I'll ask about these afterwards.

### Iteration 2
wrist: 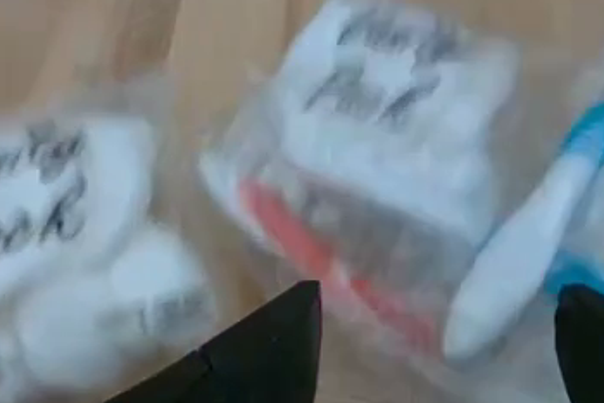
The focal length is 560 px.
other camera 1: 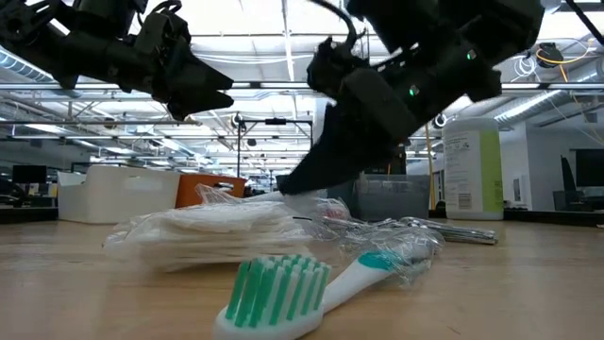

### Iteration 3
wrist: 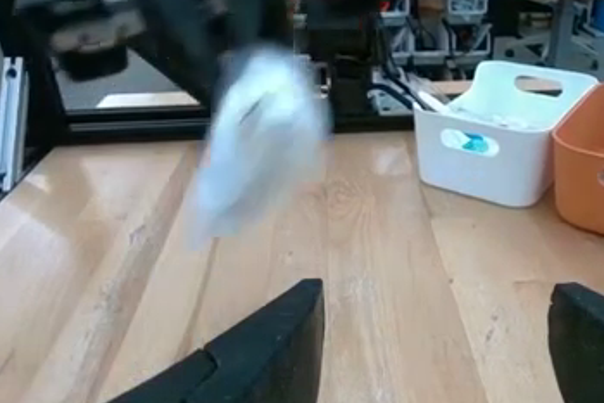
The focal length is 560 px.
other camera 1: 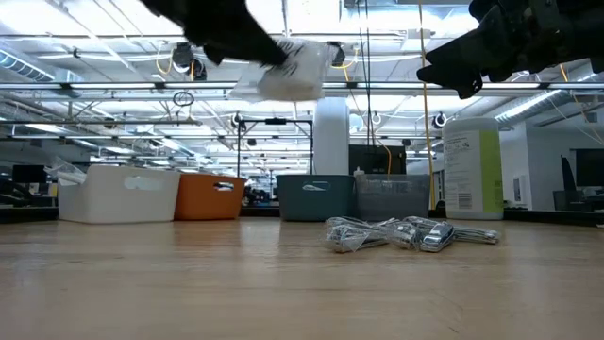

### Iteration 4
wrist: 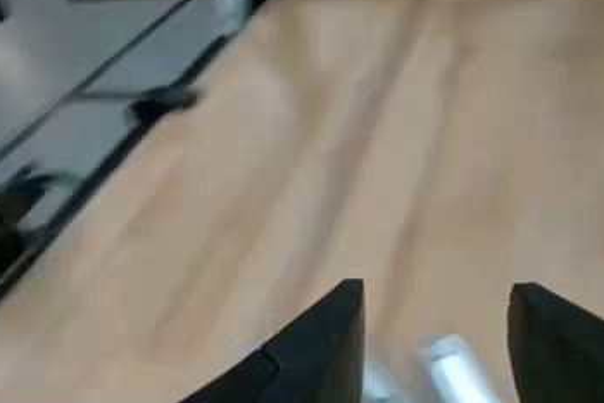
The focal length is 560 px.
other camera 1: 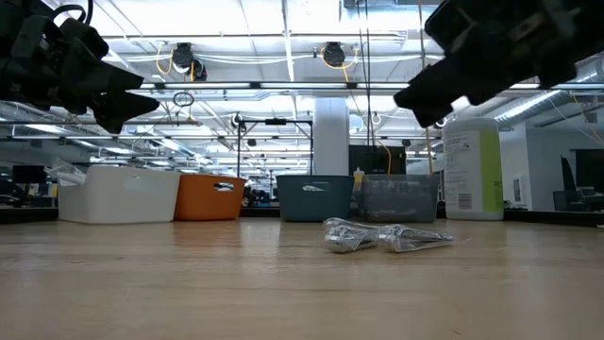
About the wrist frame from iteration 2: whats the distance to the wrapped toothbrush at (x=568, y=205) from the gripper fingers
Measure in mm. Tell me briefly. About 37 millimetres.
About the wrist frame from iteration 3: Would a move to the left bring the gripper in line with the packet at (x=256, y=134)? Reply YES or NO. YES
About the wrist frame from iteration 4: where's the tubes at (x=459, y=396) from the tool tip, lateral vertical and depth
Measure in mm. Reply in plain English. 22 millimetres right, 96 millimetres down and 88 millimetres forward in the hand's frame.
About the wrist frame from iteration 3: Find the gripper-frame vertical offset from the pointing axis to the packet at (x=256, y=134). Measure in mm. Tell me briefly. A correction of 7 millimetres up.
